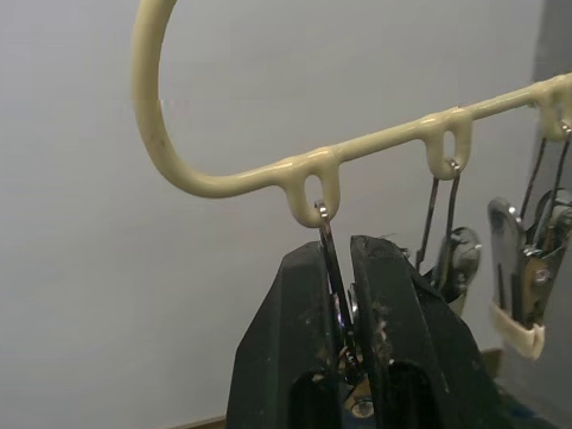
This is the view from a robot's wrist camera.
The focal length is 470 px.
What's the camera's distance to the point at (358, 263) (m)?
About 0.087 m.
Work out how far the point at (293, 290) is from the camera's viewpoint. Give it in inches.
Close to 3.2 in.
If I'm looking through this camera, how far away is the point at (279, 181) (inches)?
4.4 in or so.
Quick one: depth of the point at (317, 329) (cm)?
Maybe 7.1 cm.
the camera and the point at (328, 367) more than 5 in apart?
no
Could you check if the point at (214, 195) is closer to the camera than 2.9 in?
no
